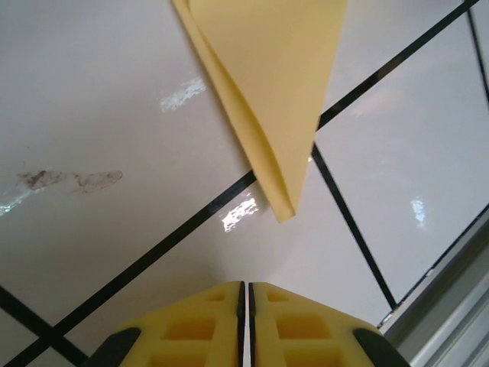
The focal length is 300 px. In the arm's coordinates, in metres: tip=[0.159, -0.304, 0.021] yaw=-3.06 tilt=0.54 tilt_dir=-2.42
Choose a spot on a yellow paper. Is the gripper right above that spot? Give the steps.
Yellow paper: pixel (265, 51)
Going straight down, the gripper lands at: (231, 279)
Error right in the picture ≈ 0.011 m
Error up in the picture ≈ 0.075 m
Picture right, in the arm's axes = (cos(yaw), sin(yaw)) = (cos(-3.06), sin(-3.06)) = (-0.997, -0.082)
Picture up, in the arm's axes = (-sin(yaw), cos(yaw)) = (0.082, -0.997)
Move = error right * picture right + error up * picture up = 0.011 * (-0.997, -0.082) + 0.075 * (0.082, -0.997) = (-0.005, -0.076) m
Target = tip + move = (0.159, -0.304) + (-0.005, -0.076) = (0.154, -0.380) m
Distance to move = sqrt((-0.005)^2 + (-0.076)^2) = 0.076 m
Lined up (within 0.02 m)? 0.076 >= 0.02, so no
